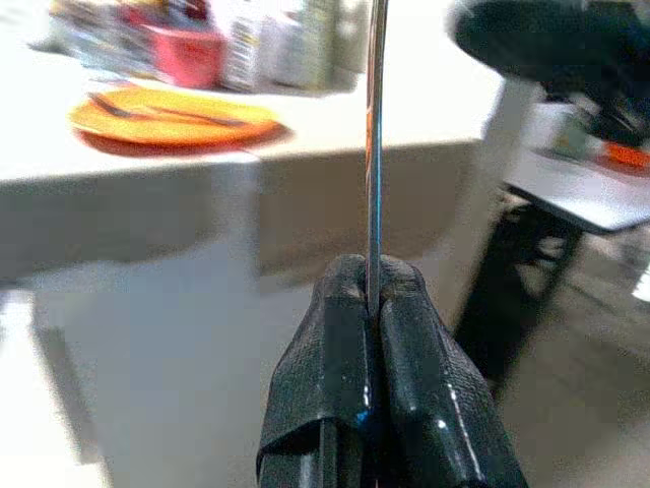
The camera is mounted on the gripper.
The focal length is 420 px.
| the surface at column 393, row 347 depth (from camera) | 2.5in |
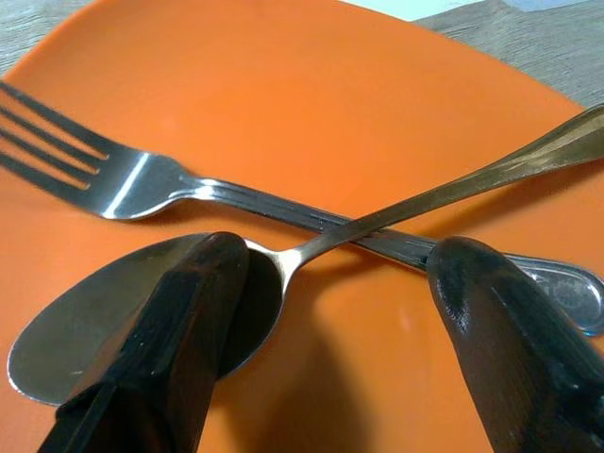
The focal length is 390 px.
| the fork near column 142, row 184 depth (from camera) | 4.6in |
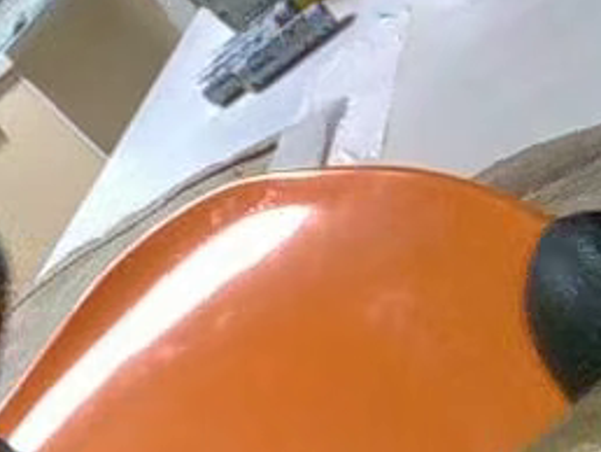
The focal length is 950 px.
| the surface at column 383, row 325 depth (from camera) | 7.0in |
